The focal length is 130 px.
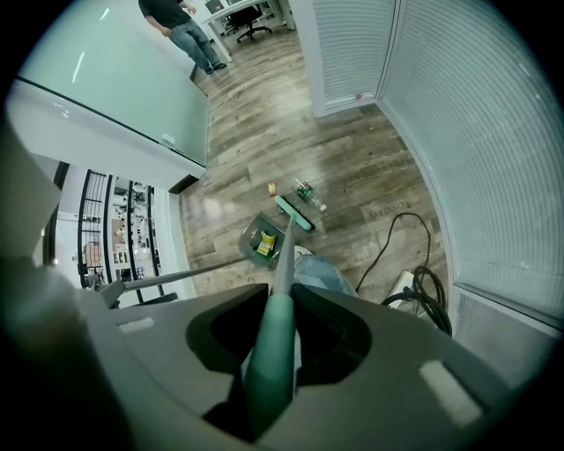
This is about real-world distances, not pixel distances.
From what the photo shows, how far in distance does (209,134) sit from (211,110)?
35.1 cm

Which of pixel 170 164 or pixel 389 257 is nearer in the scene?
pixel 389 257

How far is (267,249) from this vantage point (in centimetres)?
71.2

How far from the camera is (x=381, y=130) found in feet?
1.976

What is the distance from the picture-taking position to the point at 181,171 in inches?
30.92

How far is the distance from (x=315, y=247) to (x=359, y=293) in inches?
13.35

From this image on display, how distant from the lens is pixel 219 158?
89.3 centimetres

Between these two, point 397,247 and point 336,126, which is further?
point 336,126

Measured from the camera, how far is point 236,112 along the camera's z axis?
0.905 metres

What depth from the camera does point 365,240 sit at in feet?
1.963

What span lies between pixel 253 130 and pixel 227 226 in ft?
2.292

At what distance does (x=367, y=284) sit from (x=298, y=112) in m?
1.132

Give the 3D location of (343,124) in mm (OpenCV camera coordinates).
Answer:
(374, -595, 668)

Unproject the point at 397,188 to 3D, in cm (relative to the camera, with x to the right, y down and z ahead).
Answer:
(61.0, -17.8, 56.8)

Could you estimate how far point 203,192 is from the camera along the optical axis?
0.908 metres

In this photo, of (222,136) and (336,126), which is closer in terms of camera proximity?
(336,126)

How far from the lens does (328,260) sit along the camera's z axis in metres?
0.639

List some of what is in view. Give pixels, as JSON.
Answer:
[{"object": "broom handle", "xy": [271, 352]}]
